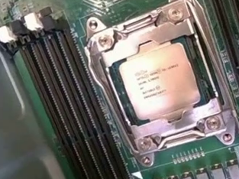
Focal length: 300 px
Which one is less deep in the scene, the spot at (146, 21) or the spot at (40, 71)?
Answer: spot at (146, 21)
Could you estimate how far the cpu near (155, 80) is from the camera, in millimeters? Leave out the unit.
Answer: 184
What's the range from the camera to the spot at (119, 171), in millimeters? Leave out the unit.
Answer: 208
If I'm looking through this camera, how far away is the spot at (213, 174), in millimeters? Leave out the unit.
Answer: 186
If you measured straight from the cpu near (155, 80) to the spot at (130, 36) with a ruler, what would you get, in millimeters? Leave out the unit.
Answer: 31
how far between the spot at (137, 47) and the spot at (39, 21)
[millimeters] Leave out the unit.
Answer: 60
Please determine how far apart the spot at (213, 174) and the spot at (40, 71) are. [millimeters] Leave out the unit.
Answer: 134
